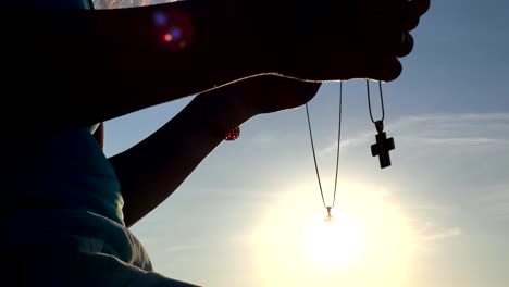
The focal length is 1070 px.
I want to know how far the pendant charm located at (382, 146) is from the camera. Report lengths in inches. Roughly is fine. Roughly 36 inches.
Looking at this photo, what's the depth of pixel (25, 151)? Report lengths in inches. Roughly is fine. I'd estimate 23 inches.
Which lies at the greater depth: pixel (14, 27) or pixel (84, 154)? Farther: pixel (84, 154)
